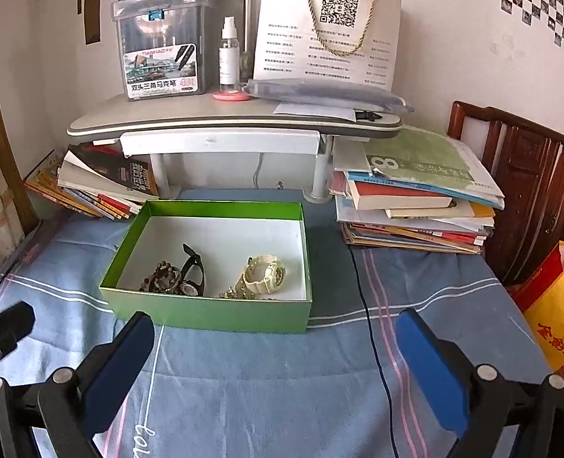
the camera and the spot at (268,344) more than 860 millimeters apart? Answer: nope
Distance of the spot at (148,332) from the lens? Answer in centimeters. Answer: 10.0 centimeters
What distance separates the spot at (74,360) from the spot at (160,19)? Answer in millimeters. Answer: 511 millimeters
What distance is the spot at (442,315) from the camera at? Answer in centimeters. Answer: 39.2 centimeters
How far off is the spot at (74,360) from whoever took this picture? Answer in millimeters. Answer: 299 millimeters
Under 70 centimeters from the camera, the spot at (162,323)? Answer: yep
